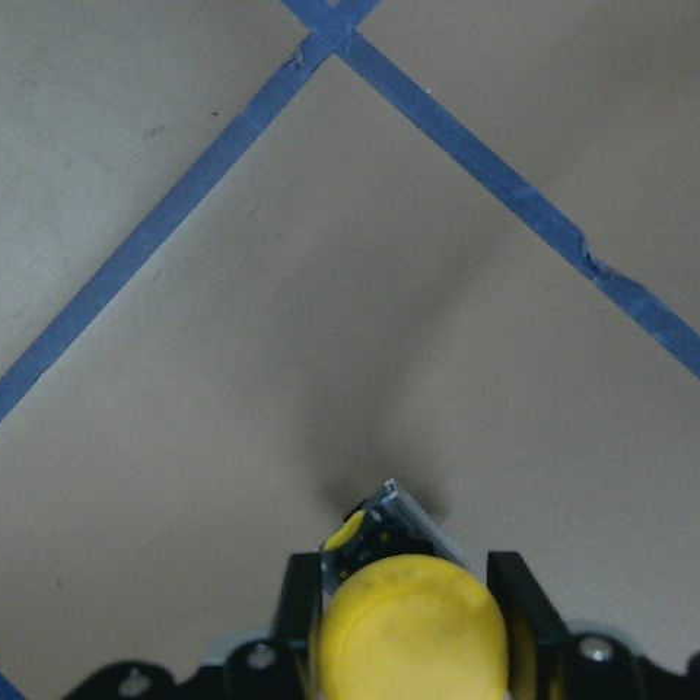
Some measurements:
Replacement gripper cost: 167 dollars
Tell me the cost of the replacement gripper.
The replacement gripper costs 167 dollars.
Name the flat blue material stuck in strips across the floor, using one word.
Tape
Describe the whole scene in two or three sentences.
The view looks down at a plain grey-brown surface with blue tape lines that cross near the top. At the bottom, a round yellow object sits between the black fingers of a gripper. Part of a dark and silvery object with a yellow patch shows just beyond it, and a soft shadow falls on the surface.
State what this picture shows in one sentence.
A black gripper holds a round yellow object above a grey-brown surface marked with strips of blue tape.
